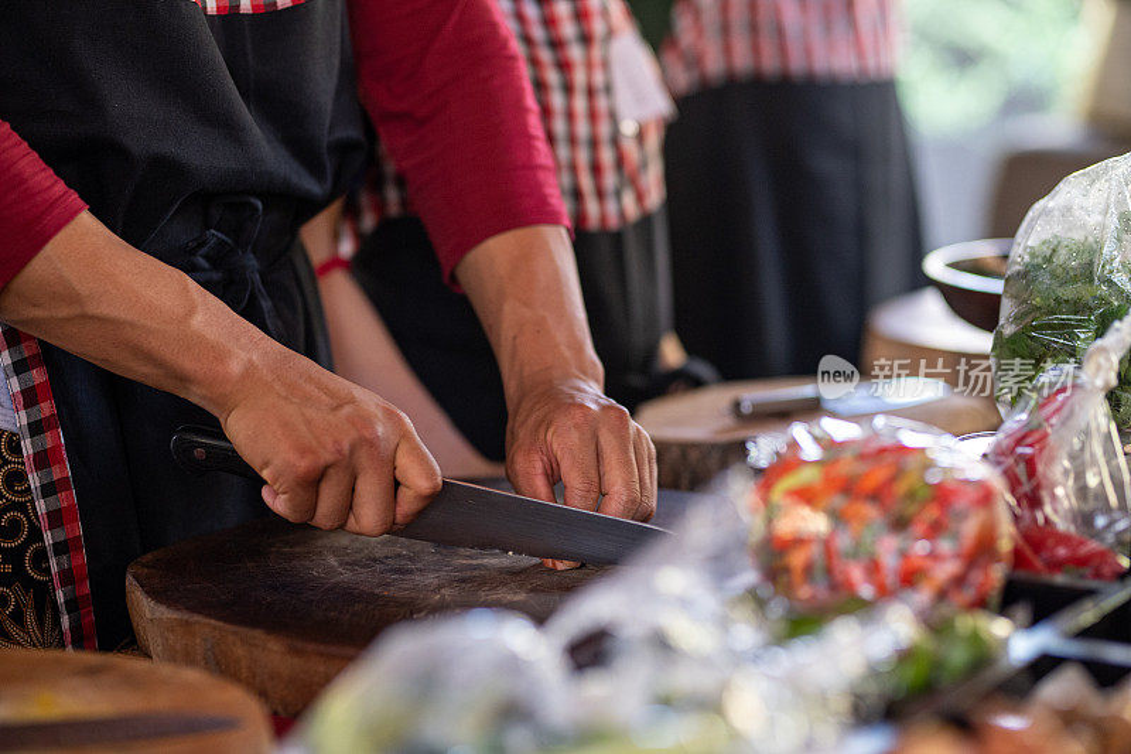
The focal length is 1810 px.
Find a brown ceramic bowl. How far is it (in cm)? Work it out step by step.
Pixel: (971, 277)
Edge pixels: (960, 244), (987, 328)
Apparent span = sqrt((987 - 960)^2 + (328 - 244)^2) = 88 px
Physical span ≈ 7.7 cm
Depth = focal length * physical span / apparent span = 1810 * 7.7 / 88 = 158.4 cm
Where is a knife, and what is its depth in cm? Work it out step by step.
Pixel: (467, 512)
Edge pixels: (170, 449), (666, 534)
Apparent span = sqrt((666 - 170)^2 + (534 - 449)^2) = 503 px
Physical span ≈ 32.3 cm
Depth = focal length * physical span / apparent span = 1810 * 32.3 / 503 = 116.2 cm
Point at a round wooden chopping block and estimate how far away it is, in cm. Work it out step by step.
Pixel: (313, 600)
Edge pixels: (130, 617), (601, 570)
Apparent span = sqrt((601 - 130)^2 + (617 - 570)^2) = 473 px
Physical span ≈ 29.4 cm
Depth = focal length * physical span / apparent span = 1810 * 29.4 / 473 = 112.5 cm
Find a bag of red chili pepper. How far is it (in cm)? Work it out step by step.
Pixel: (878, 518)
Edge pixels: (751, 504), (1011, 529)
Apparent span = sqrt((1011 - 751)^2 + (529 - 504)^2) = 261 px
Physical span ≈ 13.1 cm
Depth = focal length * physical span / apparent span = 1810 * 13.1 / 261 = 90.8 cm
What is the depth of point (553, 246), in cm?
139.5
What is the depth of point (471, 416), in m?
1.73
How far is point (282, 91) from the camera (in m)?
1.30
